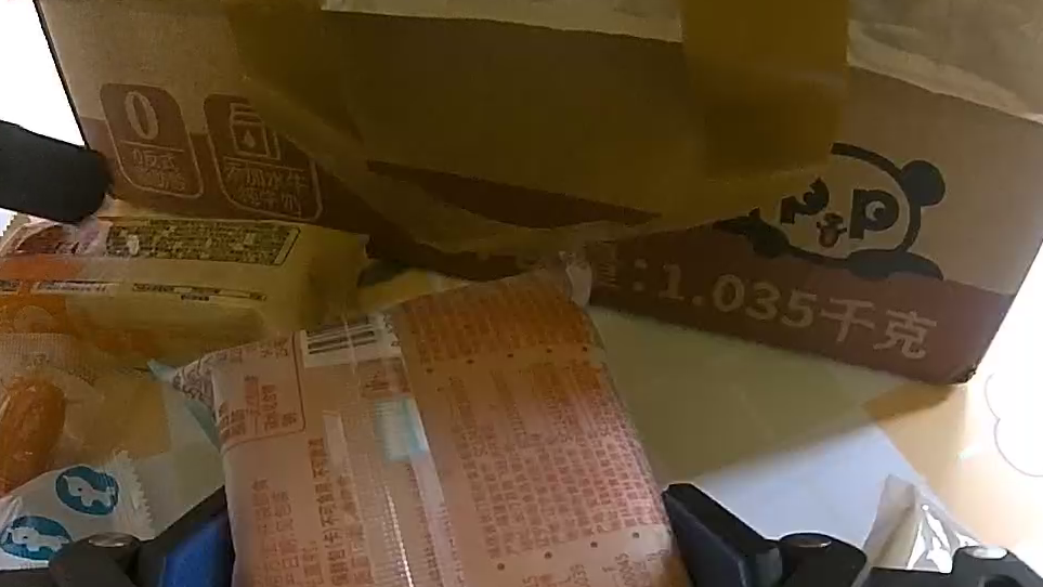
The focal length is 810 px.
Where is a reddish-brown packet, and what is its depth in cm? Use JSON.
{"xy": [452, 508], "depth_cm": 13.2}
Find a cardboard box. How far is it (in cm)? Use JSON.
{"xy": [1004, 194], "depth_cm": 14.1}
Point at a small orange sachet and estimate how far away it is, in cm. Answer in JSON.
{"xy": [24, 427], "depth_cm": 18.6}
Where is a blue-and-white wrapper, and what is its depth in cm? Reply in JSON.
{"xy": [62, 508], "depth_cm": 14.4}
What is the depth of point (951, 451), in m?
0.168
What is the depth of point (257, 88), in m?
0.198
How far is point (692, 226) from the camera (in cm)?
17.9
